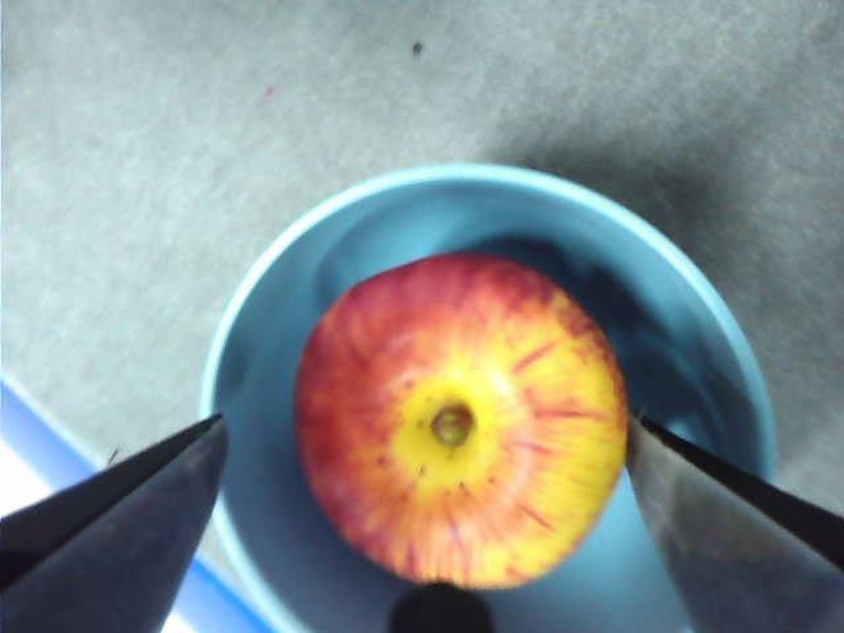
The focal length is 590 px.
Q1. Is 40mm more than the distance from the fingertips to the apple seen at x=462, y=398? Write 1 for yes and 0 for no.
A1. 1

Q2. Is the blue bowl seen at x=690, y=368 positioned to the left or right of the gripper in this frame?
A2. right

